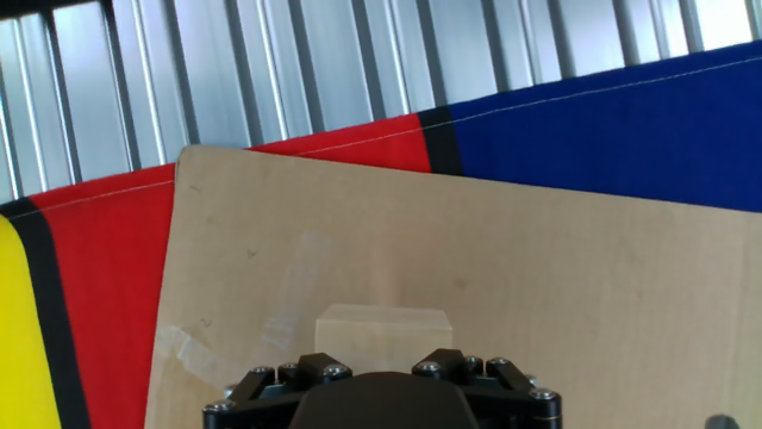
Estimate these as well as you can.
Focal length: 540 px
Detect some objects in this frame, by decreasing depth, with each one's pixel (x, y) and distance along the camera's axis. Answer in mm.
corrugated metal sheet: [88, 91], 345 mm
multicolored fabric sheet: [81, 266], 342 mm

